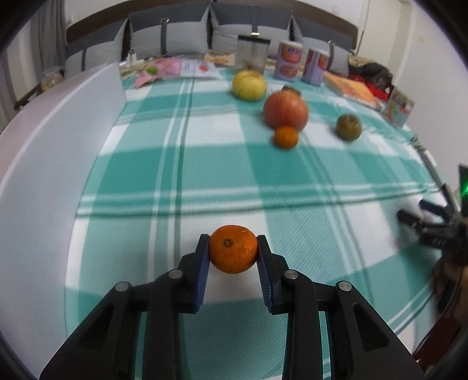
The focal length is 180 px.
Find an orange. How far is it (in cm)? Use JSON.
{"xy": [233, 249], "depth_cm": 10.0}
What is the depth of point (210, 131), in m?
0.239
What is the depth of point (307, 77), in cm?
42.3
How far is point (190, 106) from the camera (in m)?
0.281
